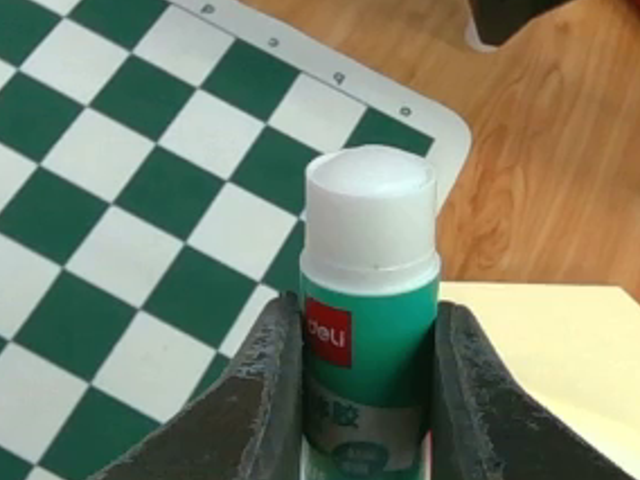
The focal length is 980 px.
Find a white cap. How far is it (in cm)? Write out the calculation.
Position in the image: (375, 181)
Edge pixels: (369, 147), (369, 282)
Span in the image = 282 - 147 = 135 px
Physical span: about 1.8 cm
Distance from the camera = focal length * physical span / span in the image = 980 * 1.8 / 135 = 13.1 cm
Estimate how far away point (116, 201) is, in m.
0.431
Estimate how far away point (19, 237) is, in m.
0.414
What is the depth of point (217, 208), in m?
0.441
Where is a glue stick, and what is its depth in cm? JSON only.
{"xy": [368, 264], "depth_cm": 12.6}
